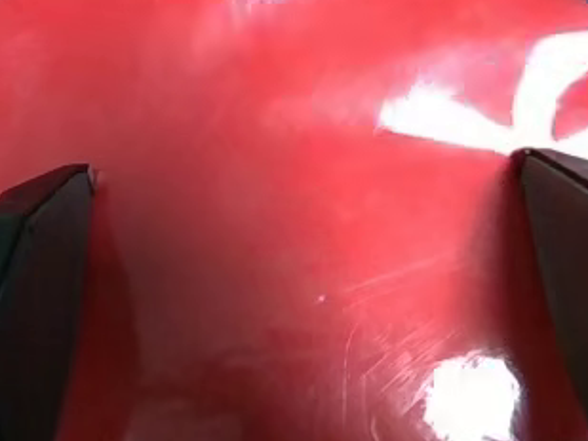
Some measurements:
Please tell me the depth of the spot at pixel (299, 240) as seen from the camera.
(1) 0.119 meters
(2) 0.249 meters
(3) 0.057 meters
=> 1
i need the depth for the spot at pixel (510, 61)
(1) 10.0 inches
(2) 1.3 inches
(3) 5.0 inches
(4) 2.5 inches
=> 3
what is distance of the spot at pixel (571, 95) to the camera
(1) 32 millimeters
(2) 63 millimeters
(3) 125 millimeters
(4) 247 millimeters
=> 3
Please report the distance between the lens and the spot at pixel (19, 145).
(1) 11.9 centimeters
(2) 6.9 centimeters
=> 1
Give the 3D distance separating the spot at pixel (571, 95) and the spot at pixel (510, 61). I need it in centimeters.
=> 1.1 centimeters
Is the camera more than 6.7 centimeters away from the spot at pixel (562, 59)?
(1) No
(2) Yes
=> 2
